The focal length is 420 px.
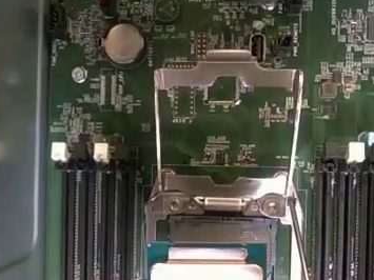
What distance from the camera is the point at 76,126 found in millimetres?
212

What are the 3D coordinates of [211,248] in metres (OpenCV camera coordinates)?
(0.009, 0.042, 0.159)

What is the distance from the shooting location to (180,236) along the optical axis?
0.197 m

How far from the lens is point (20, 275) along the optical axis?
0.186m

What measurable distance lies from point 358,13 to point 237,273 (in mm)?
138

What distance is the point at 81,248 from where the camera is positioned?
20.4 centimetres

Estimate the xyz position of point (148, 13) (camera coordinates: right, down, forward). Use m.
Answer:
(-0.019, -0.064, 0.214)

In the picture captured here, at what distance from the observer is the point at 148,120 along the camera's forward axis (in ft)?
0.686

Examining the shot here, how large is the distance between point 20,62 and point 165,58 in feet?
0.225

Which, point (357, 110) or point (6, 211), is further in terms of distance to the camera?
point (357, 110)

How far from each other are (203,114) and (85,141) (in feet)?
0.201

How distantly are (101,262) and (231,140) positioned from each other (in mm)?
89

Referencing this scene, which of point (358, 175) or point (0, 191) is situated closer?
point (0, 191)

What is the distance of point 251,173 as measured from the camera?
7.90 inches

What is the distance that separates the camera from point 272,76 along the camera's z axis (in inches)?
6.83

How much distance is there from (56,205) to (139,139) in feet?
0.177

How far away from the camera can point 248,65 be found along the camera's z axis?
0.565ft

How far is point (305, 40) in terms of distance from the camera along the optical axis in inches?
8.13

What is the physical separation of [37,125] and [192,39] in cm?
8.8

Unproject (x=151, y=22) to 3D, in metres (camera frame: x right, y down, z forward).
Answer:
(-0.018, -0.059, 0.213)
